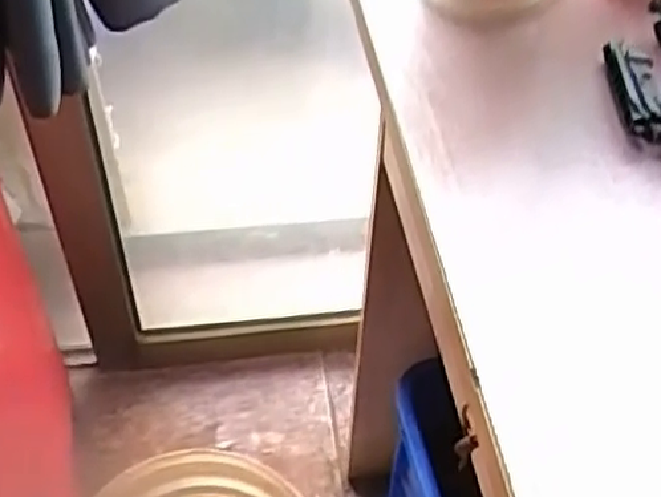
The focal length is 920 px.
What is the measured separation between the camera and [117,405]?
1.35 m

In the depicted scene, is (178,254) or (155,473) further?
(178,254)

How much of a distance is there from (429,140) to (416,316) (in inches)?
14.46

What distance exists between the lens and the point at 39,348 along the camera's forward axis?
1.36 m

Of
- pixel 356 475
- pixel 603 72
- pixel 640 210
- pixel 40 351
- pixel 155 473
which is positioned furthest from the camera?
pixel 40 351

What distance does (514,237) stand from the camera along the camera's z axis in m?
0.49

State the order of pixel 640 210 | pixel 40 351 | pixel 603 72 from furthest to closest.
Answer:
pixel 40 351 → pixel 603 72 → pixel 640 210

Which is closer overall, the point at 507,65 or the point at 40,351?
the point at 507,65

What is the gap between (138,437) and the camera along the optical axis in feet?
4.17

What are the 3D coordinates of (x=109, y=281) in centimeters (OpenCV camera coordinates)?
(-30.3, 4.5, 125.7)

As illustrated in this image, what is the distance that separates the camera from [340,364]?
1.31 metres

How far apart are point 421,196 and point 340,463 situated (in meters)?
0.78

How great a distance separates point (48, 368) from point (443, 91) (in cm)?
100.5

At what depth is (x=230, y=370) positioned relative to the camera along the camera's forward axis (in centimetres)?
132.8

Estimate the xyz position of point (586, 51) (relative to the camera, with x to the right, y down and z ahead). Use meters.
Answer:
(0.157, -0.121, 0.562)

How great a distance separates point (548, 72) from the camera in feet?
1.85

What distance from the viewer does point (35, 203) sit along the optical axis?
4.619 feet

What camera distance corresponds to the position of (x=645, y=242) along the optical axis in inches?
19.06

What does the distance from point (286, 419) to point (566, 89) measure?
0.82m

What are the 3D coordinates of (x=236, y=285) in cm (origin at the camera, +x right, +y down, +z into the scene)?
(-14.7, 5.7, 144.1)

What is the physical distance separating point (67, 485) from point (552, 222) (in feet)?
3.83

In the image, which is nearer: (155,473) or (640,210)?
(640,210)

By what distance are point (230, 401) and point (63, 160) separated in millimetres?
407
